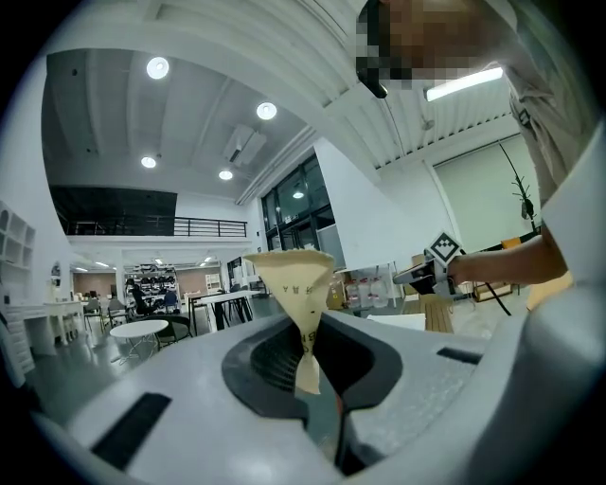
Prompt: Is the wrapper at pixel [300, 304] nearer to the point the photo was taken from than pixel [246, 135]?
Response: yes

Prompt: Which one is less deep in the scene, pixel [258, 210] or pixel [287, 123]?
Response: Pixel [287, 123] is nearer.

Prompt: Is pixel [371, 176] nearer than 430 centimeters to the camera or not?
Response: yes

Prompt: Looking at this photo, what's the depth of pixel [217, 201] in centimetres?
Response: The camera is 627 centimeters from pixel [217, 201].

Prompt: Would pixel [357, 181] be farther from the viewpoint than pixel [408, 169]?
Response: yes

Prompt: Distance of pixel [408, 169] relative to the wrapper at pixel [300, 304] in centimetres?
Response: That's roughly 352 centimeters.

